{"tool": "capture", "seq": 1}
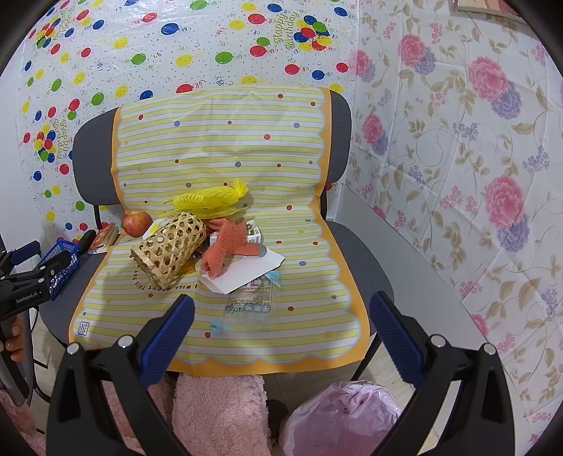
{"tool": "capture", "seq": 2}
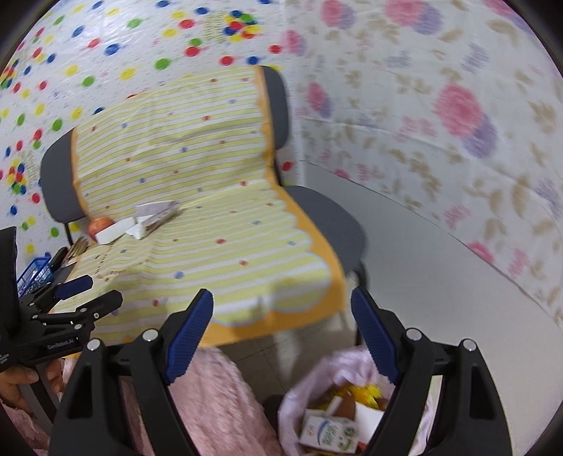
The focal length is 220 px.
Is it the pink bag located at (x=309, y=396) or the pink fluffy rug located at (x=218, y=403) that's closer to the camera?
That's the pink fluffy rug.
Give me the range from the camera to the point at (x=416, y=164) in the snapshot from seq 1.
Depth: 19.3 inches.
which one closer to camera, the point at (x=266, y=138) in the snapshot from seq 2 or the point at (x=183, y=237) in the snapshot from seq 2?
I'd say the point at (x=183, y=237) in the snapshot from seq 2.
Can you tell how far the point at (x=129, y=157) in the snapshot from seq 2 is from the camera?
About 16.5 inches.
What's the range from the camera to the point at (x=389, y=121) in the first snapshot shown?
About 21.4 inches.
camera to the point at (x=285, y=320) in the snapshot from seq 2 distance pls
Maybe 10.2 inches.
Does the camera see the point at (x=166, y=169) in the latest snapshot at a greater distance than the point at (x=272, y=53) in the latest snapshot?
No
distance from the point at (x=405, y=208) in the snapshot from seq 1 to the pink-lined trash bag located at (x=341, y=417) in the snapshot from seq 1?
Somewhere around 23.4 inches.
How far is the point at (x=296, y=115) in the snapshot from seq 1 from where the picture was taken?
Around 18.3 inches.
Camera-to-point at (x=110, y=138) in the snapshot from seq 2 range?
15.1 inches, roughly.
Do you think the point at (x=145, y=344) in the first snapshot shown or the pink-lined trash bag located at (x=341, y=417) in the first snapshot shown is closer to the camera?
the point at (x=145, y=344) in the first snapshot shown
